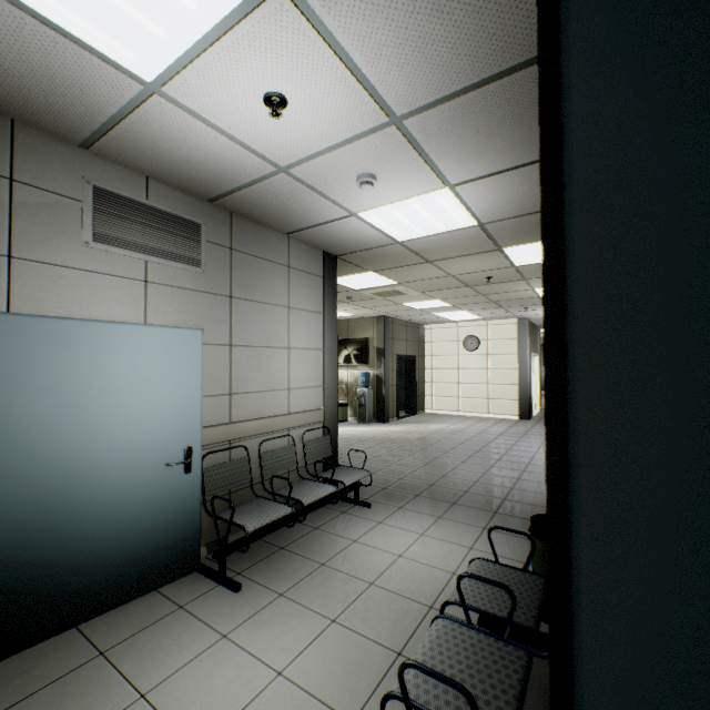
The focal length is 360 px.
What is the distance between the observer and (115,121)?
227 cm

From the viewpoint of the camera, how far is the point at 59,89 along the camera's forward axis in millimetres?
1985

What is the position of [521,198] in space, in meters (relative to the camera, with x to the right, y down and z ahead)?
(1.55, -1.45, 3.29)

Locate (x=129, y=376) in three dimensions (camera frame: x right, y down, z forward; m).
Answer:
(-1.66, 0.16, 2.61)

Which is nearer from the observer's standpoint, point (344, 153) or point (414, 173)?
point (344, 153)

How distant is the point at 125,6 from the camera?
5.01 feet

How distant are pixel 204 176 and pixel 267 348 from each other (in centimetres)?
176

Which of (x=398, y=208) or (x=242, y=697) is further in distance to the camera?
(x=398, y=208)

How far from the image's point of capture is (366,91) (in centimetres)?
201

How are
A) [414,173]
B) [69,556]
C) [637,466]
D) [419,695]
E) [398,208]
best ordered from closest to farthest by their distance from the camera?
1. [637,466]
2. [419,695]
3. [69,556]
4. [414,173]
5. [398,208]

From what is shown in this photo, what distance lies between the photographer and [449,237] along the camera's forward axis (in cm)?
431

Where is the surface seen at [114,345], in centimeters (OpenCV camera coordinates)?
(-172, -7, 254)

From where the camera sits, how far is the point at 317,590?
2.75m

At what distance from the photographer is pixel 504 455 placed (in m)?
6.89

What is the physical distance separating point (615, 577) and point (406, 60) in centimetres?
227

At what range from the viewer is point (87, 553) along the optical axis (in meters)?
2.39

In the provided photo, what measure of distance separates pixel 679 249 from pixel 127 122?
2.97m

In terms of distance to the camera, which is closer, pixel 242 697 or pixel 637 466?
pixel 637 466

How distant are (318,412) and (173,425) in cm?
201

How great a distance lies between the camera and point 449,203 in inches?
134

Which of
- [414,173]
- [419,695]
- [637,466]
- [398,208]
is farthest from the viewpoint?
[398,208]

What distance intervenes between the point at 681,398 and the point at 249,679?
8.56ft

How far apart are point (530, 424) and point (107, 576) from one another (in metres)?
10.6
